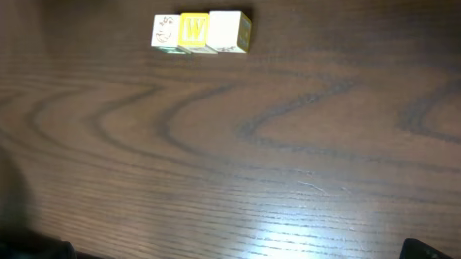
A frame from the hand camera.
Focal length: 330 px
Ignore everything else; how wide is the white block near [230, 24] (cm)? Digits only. 3.7
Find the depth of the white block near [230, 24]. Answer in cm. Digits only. 27.7
